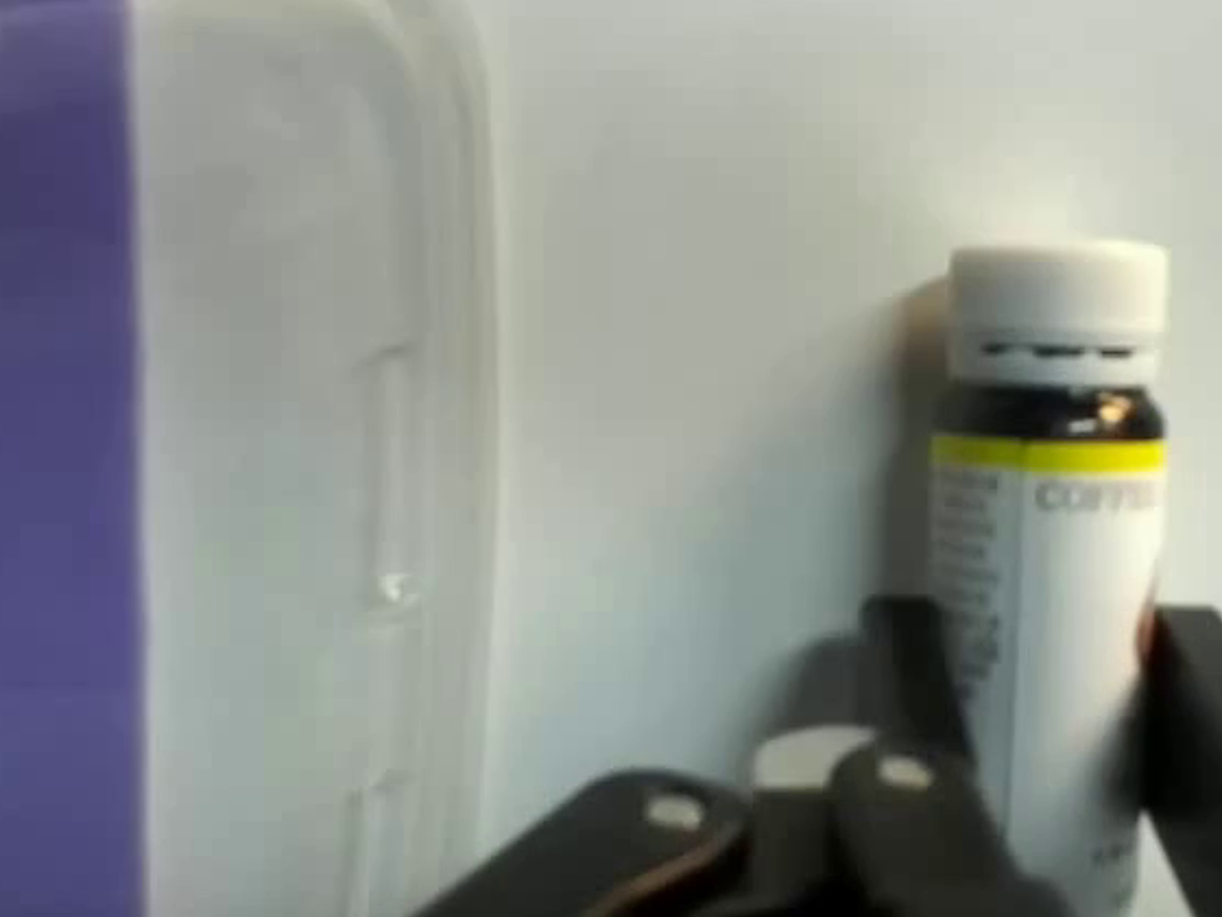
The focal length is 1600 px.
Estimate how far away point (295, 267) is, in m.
0.168
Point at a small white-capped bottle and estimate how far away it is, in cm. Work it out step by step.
Position in the image: (1057, 603)
Endpoints: (927, 598), (1151, 615)
Size in pixels = √((1151 − 927)² + (615 − 598)²) = 225 px
Physical size ≈ 2.3 cm
Depth = focal length × physical size / size in pixels = 1600 × 2.3 / 225 = 16.4 cm
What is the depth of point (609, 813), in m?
0.119
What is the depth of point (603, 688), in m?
0.184
